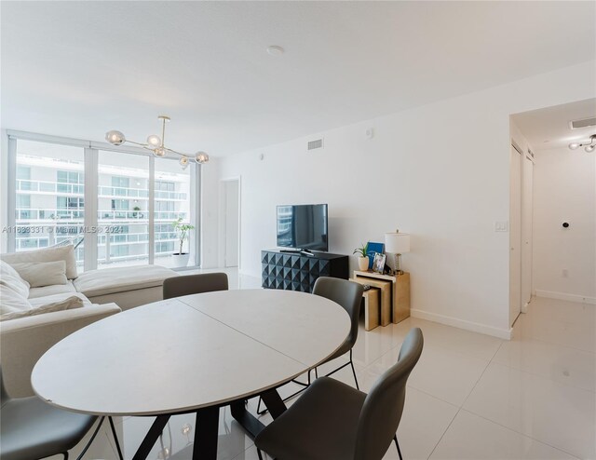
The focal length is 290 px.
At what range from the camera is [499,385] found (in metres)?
2.22

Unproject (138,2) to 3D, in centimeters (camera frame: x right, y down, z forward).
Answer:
(-105, -150, 190)

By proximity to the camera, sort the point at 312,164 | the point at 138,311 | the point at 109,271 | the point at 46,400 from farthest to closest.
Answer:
the point at 312,164, the point at 109,271, the point at 138,311, the point at 46,400

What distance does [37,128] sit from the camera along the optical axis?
464cm

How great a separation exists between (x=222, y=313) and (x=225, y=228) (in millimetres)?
5672

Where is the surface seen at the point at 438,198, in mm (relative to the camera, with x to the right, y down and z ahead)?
(1715, -382, 3514)

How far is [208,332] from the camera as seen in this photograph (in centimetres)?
139

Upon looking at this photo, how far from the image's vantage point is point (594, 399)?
2043 millimetres

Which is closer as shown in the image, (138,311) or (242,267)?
(138,311)

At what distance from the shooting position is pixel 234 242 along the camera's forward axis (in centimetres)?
730

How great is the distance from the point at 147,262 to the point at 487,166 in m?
6.30

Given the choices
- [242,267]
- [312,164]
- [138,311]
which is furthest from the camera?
[242,267]

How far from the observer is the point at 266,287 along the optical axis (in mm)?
5012

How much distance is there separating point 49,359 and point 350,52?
9.20 ft

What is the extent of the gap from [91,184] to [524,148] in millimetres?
7151

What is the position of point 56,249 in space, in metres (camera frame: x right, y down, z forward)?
(-3.28, 0.26, 3.90)

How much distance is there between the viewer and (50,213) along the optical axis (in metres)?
5.16

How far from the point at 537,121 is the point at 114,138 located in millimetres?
4774

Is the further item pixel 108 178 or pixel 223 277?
pixel 108 178

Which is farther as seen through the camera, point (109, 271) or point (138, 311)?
point (109, 271)

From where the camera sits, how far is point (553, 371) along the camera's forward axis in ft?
7.96

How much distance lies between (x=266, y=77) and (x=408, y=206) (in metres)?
2.32

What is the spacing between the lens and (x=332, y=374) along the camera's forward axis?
94.4 inches
